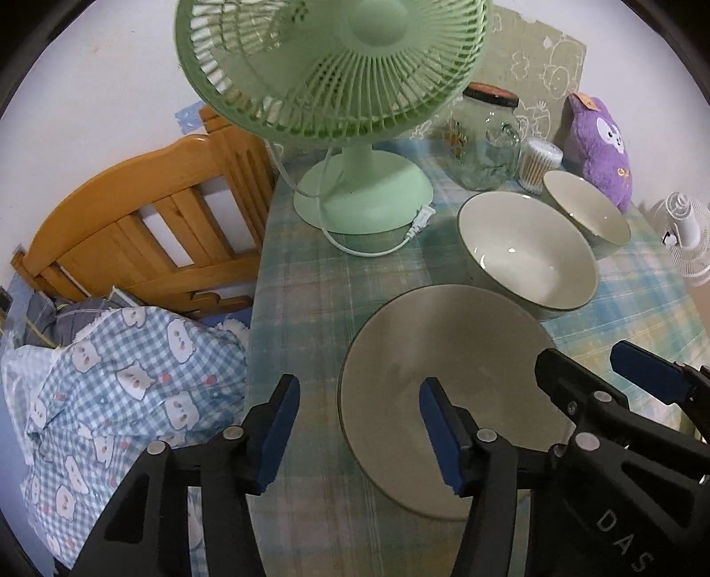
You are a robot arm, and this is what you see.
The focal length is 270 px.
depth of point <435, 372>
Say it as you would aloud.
one hundred fifty-six millimetres

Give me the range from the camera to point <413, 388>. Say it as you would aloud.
one hundred fifty millimetres

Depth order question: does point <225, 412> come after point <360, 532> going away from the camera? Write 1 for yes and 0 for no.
1

